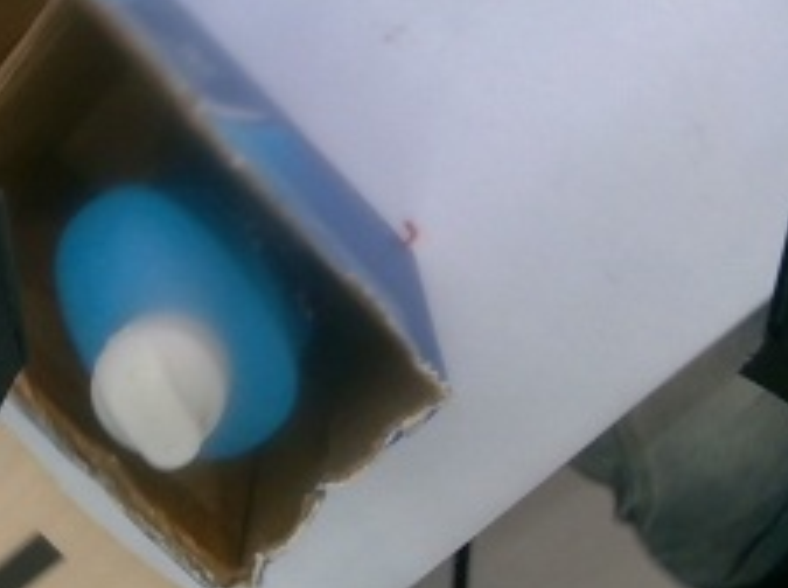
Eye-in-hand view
[request] For a 40 mm opening, is the bottle narrow enough? True or false?
[reply] False
[request] What distance separates the bottle from the camera? Answer in a sentence.
[reply] From where the picture was taken, the bottle is about 186 mm away.
